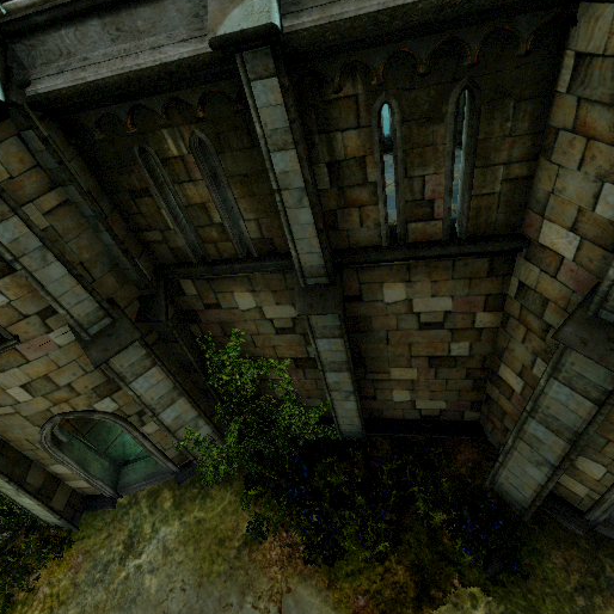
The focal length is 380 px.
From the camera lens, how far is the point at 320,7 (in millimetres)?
3955

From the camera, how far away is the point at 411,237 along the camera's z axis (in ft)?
21.4

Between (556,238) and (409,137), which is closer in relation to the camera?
(409,137)

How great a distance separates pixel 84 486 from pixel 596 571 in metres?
12.1

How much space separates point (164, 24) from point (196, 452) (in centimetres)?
904

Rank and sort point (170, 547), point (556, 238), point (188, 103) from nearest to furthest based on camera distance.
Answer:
point (188, 103) → point (556, 238) → point (170, 547)

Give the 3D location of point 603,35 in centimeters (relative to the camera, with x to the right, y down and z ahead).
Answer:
(299, -276, 383)

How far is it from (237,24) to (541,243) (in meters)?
5.17

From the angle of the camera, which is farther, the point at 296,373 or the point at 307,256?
the point at 296,373

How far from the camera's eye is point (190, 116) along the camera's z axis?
5210 mm

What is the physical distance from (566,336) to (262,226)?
490cm

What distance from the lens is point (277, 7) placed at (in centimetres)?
361

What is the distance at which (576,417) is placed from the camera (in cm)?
631

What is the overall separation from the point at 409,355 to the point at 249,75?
6457mm

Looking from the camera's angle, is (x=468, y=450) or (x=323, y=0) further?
(x=468, y=450)

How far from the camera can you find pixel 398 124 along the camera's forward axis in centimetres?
502

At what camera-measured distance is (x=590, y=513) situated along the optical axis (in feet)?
27.2

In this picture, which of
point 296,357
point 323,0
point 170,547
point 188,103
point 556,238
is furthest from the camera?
point 170,547

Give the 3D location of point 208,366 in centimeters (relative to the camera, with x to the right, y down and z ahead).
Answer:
(-248, 144, 957)

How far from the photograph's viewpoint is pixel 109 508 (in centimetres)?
1073

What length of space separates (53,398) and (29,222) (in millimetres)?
4100

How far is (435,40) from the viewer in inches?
166

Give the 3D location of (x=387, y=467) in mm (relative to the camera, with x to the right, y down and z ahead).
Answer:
(1968, 3934, 9885)
